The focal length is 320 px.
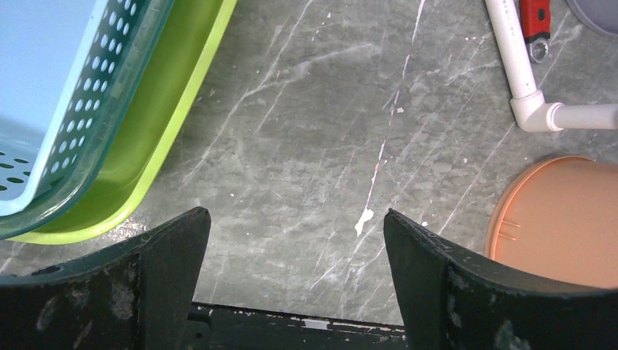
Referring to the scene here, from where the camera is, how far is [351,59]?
33.7 centimetres

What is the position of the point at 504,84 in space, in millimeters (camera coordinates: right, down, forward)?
(248, -116, 394)

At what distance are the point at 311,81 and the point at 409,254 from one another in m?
0.25

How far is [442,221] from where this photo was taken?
394 millimetres

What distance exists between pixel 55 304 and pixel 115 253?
32mm

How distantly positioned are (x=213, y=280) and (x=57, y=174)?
0.18 meters

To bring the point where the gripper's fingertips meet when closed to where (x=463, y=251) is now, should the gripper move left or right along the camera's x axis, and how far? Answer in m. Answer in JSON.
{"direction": "right", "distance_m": 0.053}

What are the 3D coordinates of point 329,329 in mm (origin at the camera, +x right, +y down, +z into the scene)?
(25, 180, 369)

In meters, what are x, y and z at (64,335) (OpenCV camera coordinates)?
(-0.049, 0.032, 0.063)

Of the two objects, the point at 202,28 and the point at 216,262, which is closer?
the point at 202,28

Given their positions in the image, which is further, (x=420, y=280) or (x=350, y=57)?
(x=350, y=57)

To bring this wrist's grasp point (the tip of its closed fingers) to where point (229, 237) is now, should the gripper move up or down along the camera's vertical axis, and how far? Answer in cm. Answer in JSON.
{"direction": "down", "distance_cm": 4.5}

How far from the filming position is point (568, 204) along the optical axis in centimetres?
35.6

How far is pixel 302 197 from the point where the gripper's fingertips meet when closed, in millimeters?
193

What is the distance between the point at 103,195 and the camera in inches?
10.80

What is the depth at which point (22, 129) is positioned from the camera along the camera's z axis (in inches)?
9.61

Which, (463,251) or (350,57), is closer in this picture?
(463,251)

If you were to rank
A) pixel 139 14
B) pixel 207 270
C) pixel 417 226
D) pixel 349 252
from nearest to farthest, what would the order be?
1. pixel 417 226
2. pixel 139 14
3. pixel 207 270
4. pixel 349 252

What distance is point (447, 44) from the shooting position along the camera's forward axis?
365mm

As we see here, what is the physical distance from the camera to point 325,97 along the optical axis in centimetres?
33.4

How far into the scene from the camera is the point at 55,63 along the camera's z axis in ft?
0.81

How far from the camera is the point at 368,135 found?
0.35 m

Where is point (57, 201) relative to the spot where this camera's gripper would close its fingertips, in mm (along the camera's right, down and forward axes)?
(-151, -2, 45)

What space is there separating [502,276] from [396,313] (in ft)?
1.18

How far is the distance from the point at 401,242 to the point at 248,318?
0.28 m

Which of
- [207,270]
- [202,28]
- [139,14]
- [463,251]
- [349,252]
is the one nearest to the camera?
[463,251]

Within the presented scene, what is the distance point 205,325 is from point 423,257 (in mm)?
299
